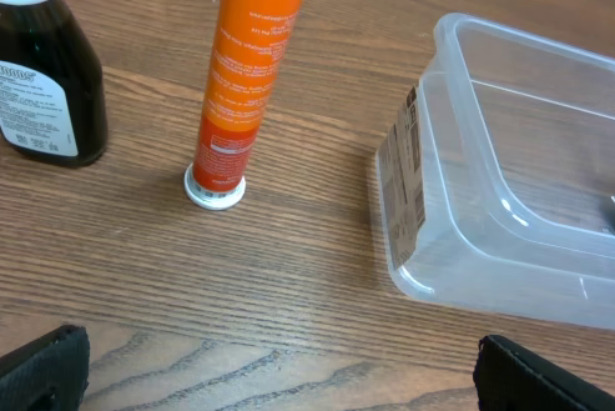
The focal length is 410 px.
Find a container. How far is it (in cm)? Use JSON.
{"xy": [549, 124], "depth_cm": 26.5}
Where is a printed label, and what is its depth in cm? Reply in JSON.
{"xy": [25, 94], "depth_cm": 17.0}
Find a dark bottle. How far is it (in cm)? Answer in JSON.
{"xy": [34, 61], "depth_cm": 15.7}
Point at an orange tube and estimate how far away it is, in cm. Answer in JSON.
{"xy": [261, 3], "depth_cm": 12.8}
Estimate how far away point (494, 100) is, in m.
0.246
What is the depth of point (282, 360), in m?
0.193
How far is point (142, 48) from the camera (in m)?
0.277
